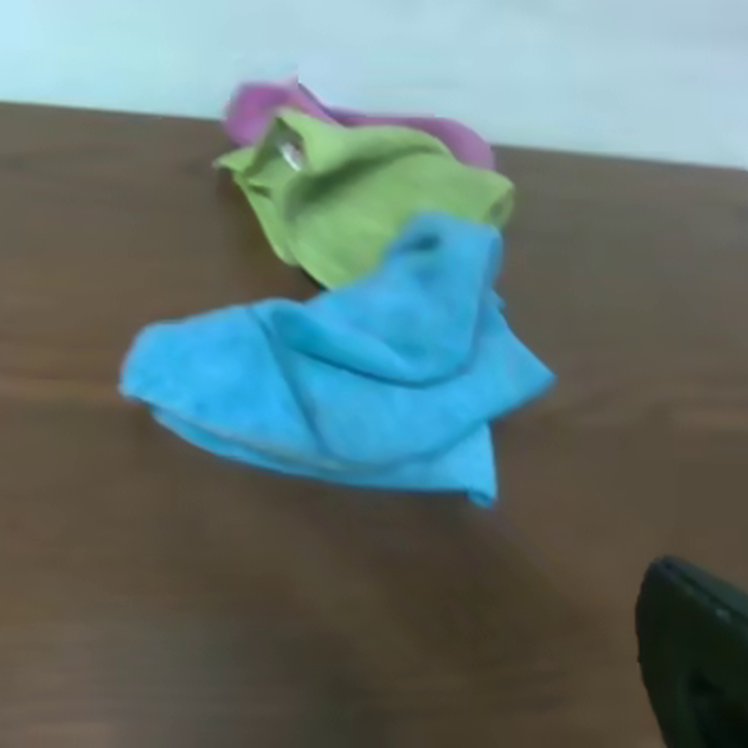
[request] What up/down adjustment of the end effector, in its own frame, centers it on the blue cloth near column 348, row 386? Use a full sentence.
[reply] The up/down offset of the blue cloth near column 348, row 386 from the tool axis, in gripper coordinates, is 8.7 centimeters down.
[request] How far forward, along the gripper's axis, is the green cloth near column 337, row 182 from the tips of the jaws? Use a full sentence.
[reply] Ignoring sideways offset, the green cloth near column 337, row 182 is ahead of the fingertips along the gripper's pointing direction by 36.0 centimeters.
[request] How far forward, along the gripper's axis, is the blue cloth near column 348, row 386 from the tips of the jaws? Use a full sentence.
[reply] Ignoring sideways offset, the blue cloth near column 348, row 386 is ahead of the fingertips along the gripper's pointing direction by 24.5 centimeters.
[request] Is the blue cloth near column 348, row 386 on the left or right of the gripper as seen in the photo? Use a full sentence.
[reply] From the hand's current position, the blue cloth near column 348, row 386 is to the right.
